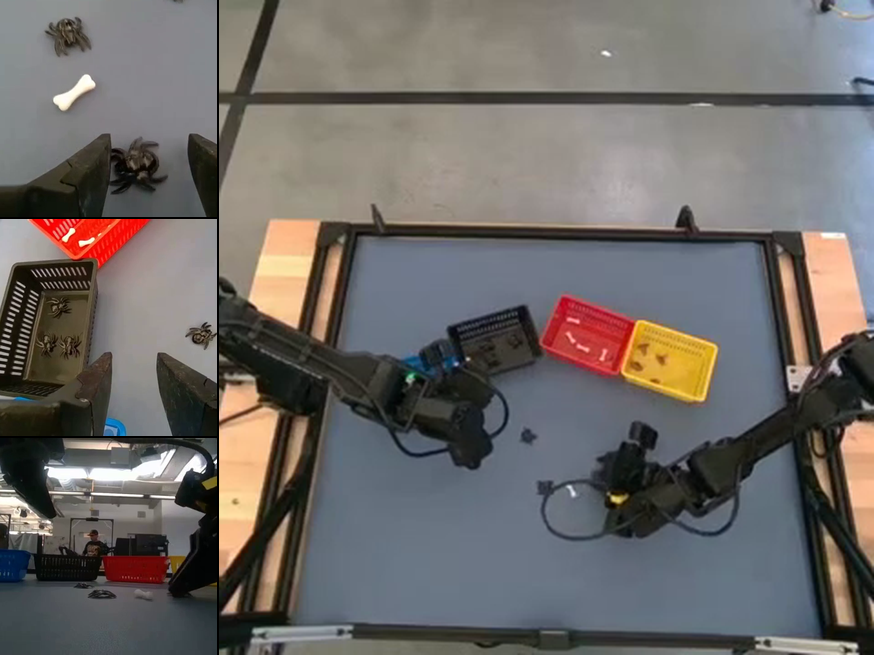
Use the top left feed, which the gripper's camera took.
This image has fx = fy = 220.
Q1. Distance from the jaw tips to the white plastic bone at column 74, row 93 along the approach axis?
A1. 2.1 cm

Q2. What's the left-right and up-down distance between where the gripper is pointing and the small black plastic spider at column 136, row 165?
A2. 0.7 cm left, then 1.0 cm down

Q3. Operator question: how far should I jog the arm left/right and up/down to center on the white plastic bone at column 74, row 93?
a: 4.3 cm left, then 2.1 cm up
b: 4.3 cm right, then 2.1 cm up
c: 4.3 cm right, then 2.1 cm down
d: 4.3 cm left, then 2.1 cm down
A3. a: 4.3 cm left, then 2.1 cm up

